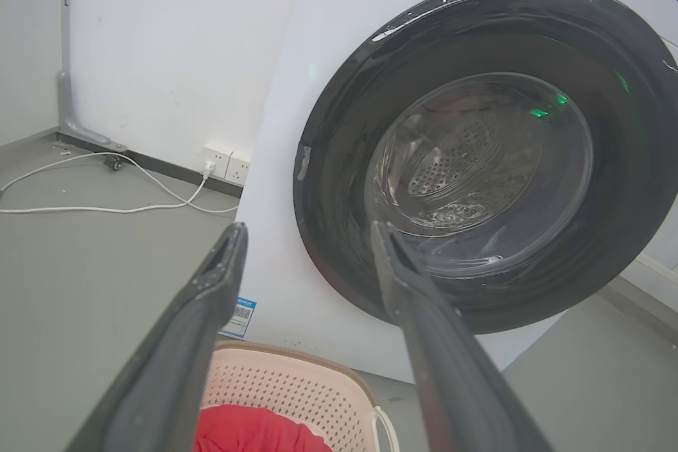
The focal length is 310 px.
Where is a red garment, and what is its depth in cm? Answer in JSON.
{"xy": [239, 428], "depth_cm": 48.3}
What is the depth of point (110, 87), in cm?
104.0
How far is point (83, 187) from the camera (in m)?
1.000
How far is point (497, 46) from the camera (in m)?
0.341
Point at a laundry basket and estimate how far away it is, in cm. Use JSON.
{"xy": [268, 377], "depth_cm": 53.4}
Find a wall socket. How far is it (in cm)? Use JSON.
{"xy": [239, 158], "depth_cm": 114.1}
